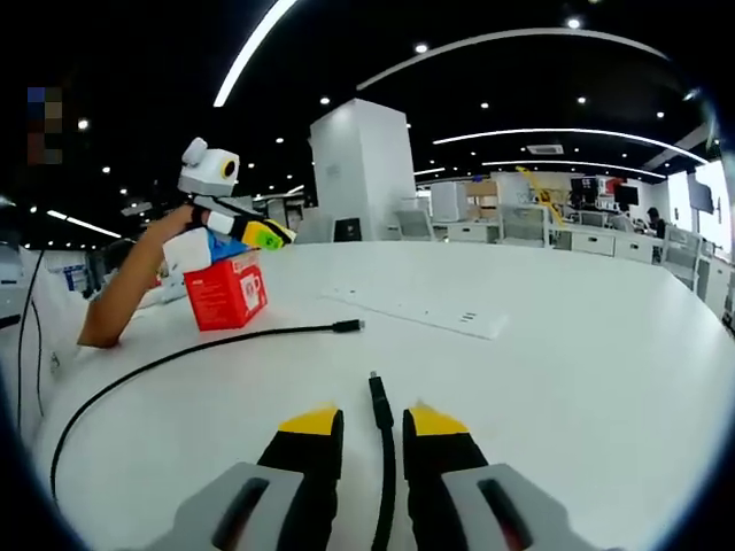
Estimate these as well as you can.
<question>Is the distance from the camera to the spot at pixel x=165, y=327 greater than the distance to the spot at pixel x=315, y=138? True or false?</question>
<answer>False</answer>
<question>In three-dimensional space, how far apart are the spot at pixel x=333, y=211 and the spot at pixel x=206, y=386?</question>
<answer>I'd say 3263 millimeters.</answer>
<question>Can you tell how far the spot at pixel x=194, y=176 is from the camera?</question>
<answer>The depth is 223 millimeters.</answer>
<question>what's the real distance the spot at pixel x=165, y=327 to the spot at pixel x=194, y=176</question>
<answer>It's about 278 millimeters.</answer>
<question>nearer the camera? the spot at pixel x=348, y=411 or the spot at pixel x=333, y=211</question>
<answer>The spot at pixel x=348, y=411 is nearer the lens.</answer>
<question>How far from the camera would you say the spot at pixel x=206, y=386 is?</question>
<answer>About 174 millimeters from the camera.</answer>
